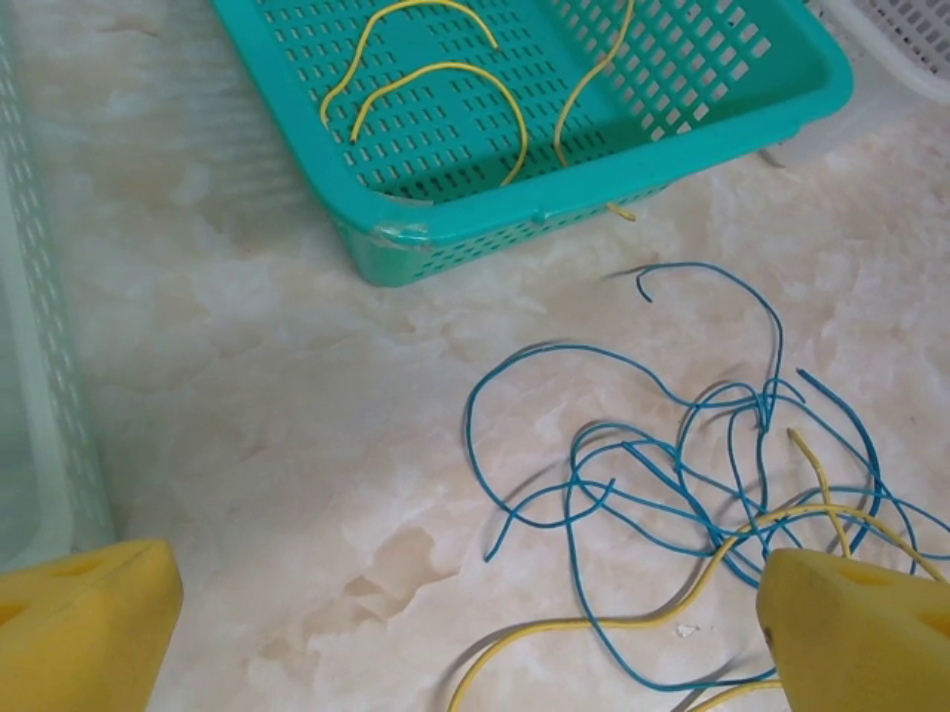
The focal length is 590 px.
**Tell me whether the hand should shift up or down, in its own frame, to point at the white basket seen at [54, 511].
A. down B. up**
A.

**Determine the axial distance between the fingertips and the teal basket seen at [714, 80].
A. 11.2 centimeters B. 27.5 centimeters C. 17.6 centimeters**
B.

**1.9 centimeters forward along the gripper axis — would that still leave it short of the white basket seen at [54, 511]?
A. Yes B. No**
A.

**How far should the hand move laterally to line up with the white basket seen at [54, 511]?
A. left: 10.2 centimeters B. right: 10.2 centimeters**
A.

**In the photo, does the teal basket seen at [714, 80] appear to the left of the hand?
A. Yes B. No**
B.

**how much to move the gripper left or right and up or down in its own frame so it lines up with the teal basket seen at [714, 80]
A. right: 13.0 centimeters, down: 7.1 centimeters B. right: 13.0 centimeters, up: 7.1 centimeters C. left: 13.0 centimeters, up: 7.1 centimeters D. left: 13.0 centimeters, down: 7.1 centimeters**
B.

